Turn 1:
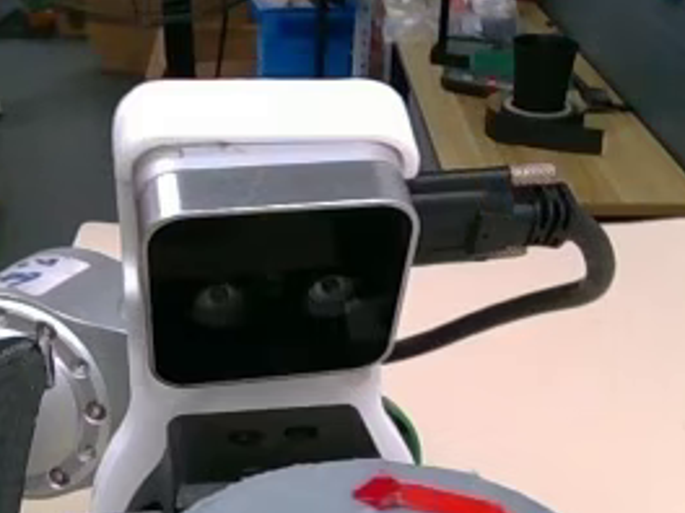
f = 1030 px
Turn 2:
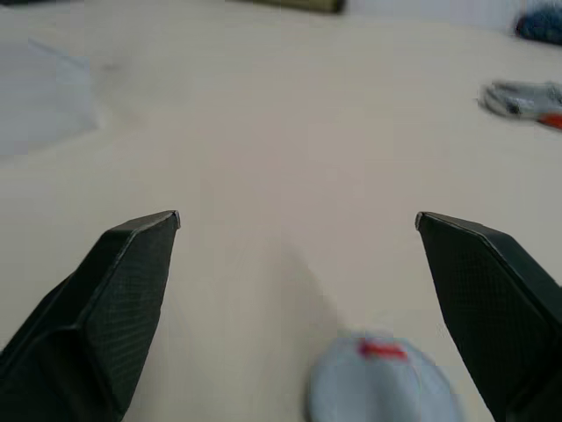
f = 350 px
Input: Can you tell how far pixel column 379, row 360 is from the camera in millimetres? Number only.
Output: 113
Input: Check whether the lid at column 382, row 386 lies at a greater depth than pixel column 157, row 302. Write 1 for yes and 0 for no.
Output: 1
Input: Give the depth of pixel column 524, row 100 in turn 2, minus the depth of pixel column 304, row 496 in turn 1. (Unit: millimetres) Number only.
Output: 243
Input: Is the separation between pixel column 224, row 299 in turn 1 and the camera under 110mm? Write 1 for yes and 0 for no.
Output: 0
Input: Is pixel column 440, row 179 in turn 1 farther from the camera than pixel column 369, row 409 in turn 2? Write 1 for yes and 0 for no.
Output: 1
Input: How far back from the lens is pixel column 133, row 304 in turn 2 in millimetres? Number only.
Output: 69
